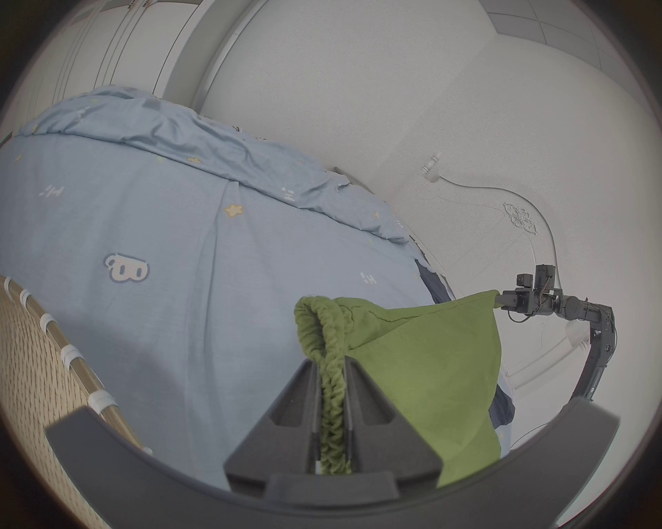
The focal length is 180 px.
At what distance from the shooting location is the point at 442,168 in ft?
3.312

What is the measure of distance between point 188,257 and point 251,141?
0.469 metres

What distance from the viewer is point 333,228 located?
0.478m

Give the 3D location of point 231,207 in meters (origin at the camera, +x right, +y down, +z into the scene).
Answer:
(-0.172, -0.099, 0.278)

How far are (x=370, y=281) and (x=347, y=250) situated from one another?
0.094 m

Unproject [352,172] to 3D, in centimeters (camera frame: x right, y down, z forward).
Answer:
(19.5, -84.7, 151.6)

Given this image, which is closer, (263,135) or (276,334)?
(276,334)

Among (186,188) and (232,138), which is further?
(232,138)

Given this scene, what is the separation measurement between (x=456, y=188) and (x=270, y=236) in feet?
3.809

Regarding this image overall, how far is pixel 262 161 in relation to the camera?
0.382 m

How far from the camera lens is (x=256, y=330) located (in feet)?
0.563

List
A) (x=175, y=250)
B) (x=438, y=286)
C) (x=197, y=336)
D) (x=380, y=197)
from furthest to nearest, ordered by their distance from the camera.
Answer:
(x=380, y=197), (x=438, y=286), (x=175, y=250), (x=197, y=336)

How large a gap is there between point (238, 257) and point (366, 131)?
1579 millimetres

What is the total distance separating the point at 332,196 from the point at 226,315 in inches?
18.06

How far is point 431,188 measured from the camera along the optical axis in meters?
1.059

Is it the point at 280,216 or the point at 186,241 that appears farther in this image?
the point at 280,216

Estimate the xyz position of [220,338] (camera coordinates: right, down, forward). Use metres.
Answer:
(-0.102, 0.068, 0.144)

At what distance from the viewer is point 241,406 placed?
113 mm

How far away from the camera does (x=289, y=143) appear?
1175 millimetres

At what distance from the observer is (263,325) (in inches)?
7.12

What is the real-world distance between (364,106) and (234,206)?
1.467m

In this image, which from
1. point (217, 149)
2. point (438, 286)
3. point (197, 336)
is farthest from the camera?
point (438, 286)

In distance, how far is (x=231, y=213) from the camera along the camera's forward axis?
27.0 centimetres
